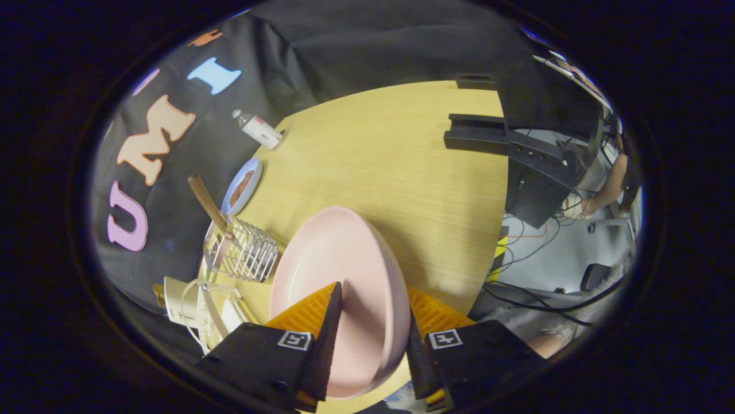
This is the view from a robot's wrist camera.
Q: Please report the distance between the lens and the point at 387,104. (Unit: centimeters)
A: Its depth is about 33.4 centimeters.
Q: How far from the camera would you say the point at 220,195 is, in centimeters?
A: Depth: 63.1 centimeters.
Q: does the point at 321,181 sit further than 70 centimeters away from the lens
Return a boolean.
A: False
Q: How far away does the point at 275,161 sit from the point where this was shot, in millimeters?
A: 455 millimeters, roughly.
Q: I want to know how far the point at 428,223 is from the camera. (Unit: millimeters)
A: Depth: 176 millimeters.
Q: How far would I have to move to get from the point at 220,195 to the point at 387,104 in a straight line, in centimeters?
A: About 78.1 centimeters, straight-line.
